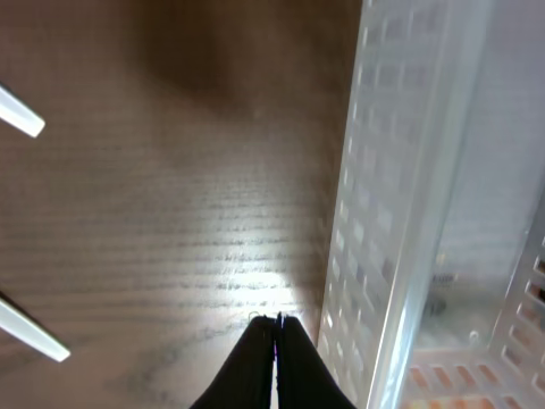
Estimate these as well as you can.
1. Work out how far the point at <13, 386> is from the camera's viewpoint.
Around 0.180 m
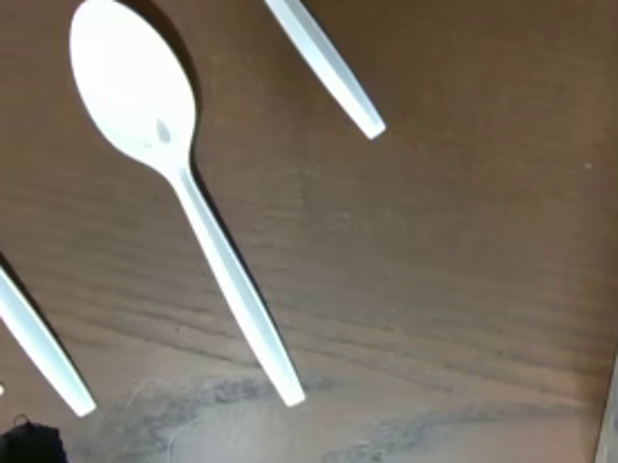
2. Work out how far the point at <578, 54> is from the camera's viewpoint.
Around 0.275 m
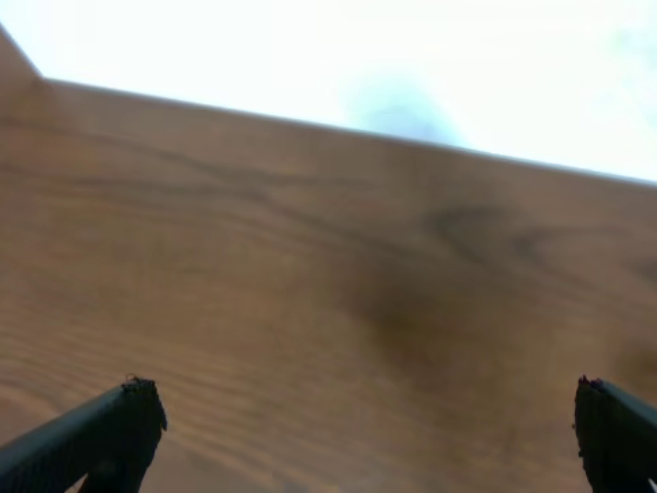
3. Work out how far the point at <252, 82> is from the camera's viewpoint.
Around 0.475 m
